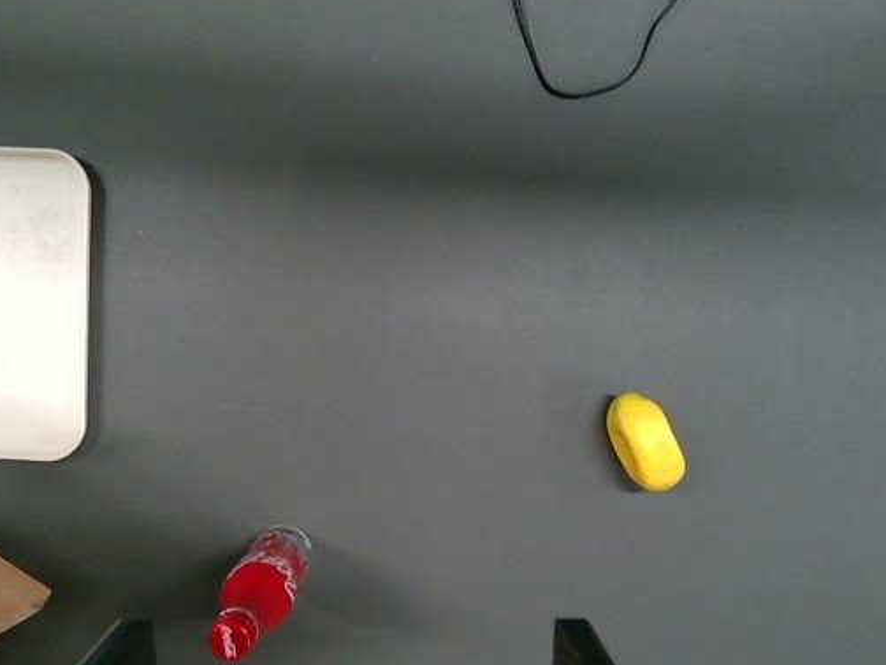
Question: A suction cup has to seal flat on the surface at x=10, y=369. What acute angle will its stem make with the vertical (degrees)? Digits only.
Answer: 0

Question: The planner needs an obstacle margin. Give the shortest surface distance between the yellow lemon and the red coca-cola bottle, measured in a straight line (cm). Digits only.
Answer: 26.8

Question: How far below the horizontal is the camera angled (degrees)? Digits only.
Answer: 86

